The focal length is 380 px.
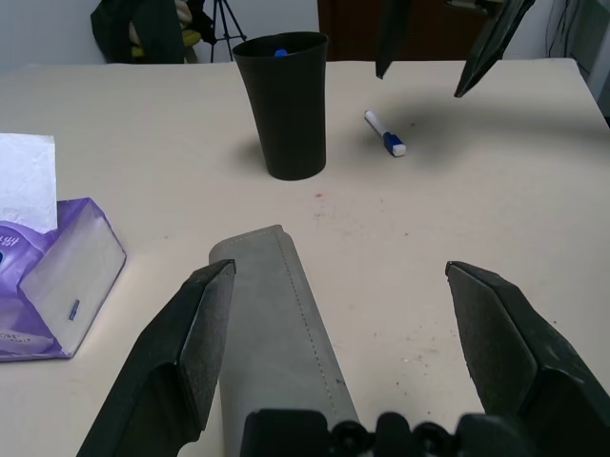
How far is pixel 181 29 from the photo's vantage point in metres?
1.545

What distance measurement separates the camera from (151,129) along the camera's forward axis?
0.503 metres

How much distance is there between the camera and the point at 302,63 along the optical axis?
283mm

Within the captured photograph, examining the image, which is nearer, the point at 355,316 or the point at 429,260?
the point at 355,316

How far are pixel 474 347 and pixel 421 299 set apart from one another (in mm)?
133

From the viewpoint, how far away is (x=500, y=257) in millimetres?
248

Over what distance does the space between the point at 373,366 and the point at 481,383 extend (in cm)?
11.1

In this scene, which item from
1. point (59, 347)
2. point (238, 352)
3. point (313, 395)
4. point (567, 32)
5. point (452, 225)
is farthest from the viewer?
point (567, 32)

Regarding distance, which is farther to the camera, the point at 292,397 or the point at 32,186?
the point at 32,186

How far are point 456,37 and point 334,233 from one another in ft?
6.149

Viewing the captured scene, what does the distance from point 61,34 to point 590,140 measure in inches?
70.69

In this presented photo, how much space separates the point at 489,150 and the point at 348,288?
221 millimetres

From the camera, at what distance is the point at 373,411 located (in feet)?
0.585

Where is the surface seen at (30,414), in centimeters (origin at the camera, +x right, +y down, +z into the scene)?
(-14.8, 10.0, 19.7)

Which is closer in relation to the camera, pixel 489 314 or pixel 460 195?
pixel 489 314

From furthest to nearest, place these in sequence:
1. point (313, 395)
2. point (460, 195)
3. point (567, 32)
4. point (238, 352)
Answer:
point (567, 32), point (460, 195), point (238, 352), point (313, 395)

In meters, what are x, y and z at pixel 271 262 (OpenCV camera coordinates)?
(-0.021, 0.021, 0.230)

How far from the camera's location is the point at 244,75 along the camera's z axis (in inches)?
11.86

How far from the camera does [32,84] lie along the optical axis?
0.784 meters

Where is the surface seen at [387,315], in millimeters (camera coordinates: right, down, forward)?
(49, 52, 222)

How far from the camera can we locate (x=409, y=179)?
0.335m

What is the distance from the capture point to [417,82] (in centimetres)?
52.9

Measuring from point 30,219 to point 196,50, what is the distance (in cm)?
225.8
